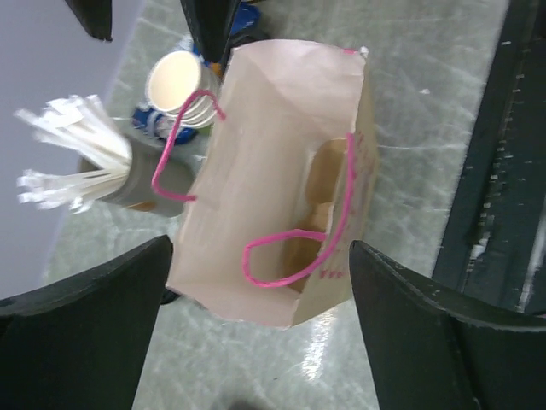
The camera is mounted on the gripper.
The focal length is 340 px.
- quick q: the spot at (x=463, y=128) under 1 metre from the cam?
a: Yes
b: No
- a
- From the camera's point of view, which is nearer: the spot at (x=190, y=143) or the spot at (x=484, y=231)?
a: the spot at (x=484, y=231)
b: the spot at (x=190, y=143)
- a
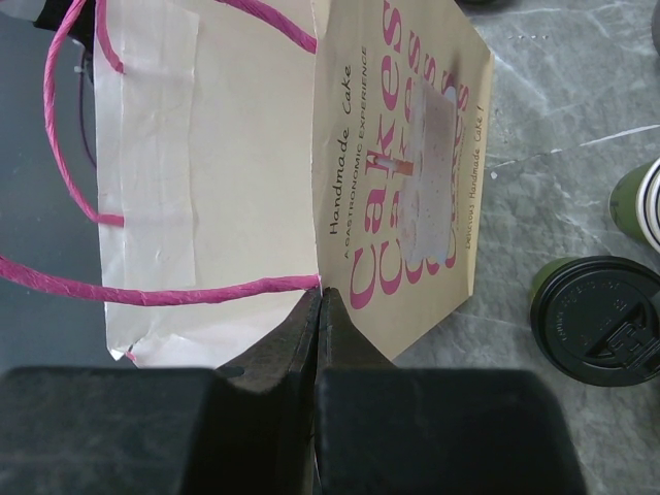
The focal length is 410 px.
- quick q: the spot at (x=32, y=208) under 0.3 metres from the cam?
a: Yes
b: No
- b
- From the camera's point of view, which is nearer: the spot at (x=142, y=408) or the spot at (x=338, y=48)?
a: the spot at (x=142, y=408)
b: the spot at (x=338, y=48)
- a
